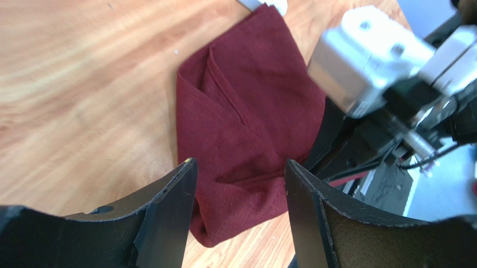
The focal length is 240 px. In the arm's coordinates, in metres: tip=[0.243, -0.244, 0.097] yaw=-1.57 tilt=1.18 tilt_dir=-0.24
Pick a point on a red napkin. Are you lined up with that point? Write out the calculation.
Red napkin: pixel (250, 99)
Going straight down, the gripper lands at: (192, 175)
Offset right in the picture ≈ 0.062 m
Offset up in the picture ≈ 0.089 m
Picture right, in the arm's axes = (cos(yaw), sin(yaw)) = (cos(-1.57), sin(-1.57)) = (0.001, -1.000)
Picture up, in the arm's axes = (-sin(yaw), cos(yaw)) = (1.000, 0.001)
Move = offset right × picture right + offset up × picture up = 0.062 × (0.001, -1.000) + 0.089 × (1.000, 0.001) = (0.089, -0.062) m
New position = tip + move = (0.243, -0.244) + (0.089, -0.062) = (0.332, -0.306) m
Length of the move = √(0.089² + (-0.062)²) = 0.108 m
Lined up (within 0.02 m)? 0.108 ≥ 0.02, so no
